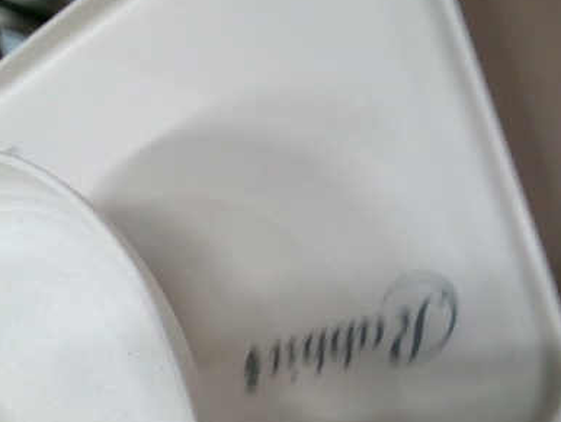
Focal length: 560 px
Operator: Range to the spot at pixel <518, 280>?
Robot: 18.2 centimeters
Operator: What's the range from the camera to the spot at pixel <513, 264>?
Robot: 18.3 centimeters
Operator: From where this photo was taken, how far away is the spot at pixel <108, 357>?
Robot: 18.6 centimeters
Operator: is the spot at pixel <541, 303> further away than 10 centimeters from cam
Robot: yes
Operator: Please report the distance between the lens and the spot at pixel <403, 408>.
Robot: 19.5 centimeters
